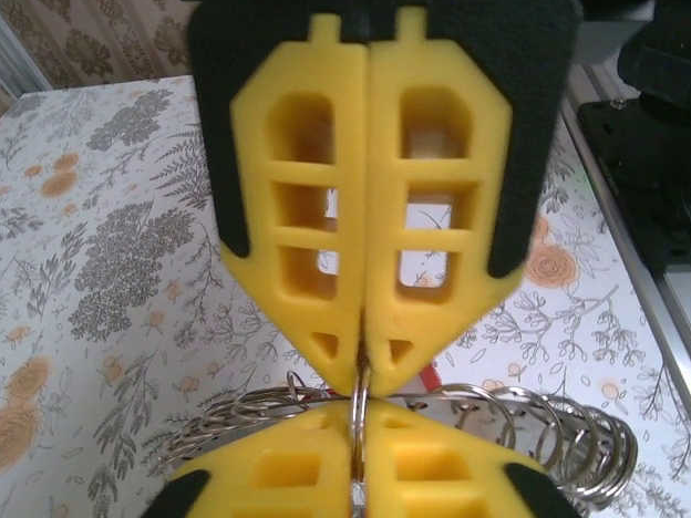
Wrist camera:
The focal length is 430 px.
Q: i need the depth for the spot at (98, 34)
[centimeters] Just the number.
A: 61.4
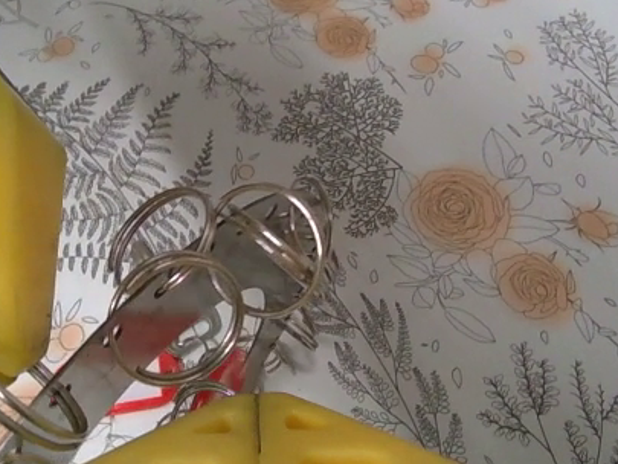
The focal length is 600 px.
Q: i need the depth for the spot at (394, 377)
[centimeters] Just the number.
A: 22.6
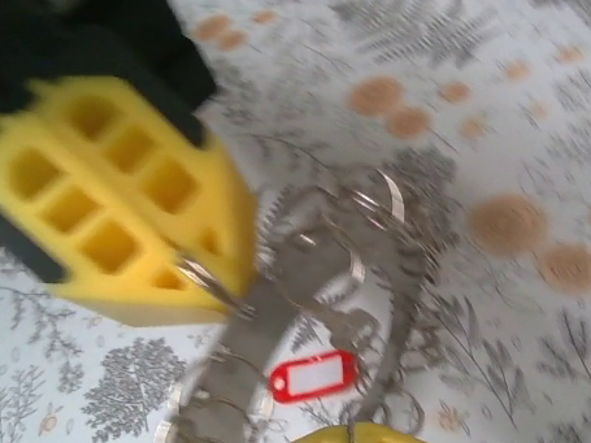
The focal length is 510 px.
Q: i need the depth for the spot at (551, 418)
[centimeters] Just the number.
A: 20.4
